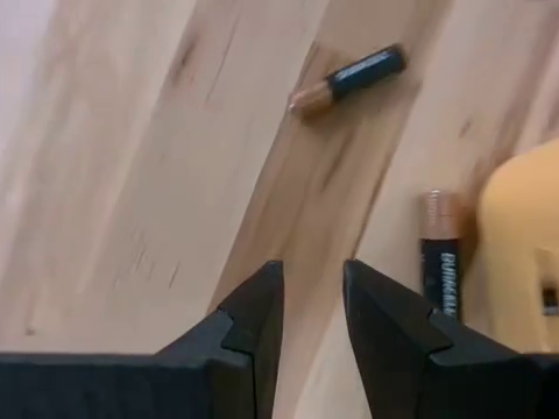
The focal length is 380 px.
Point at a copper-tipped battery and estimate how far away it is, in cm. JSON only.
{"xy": [386, 63], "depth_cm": 13.1}
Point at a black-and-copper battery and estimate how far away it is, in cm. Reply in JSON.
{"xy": [439, 205], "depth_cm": 13.7}
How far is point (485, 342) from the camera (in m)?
0.062
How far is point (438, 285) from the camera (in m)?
0.132
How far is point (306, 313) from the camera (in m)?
0.139
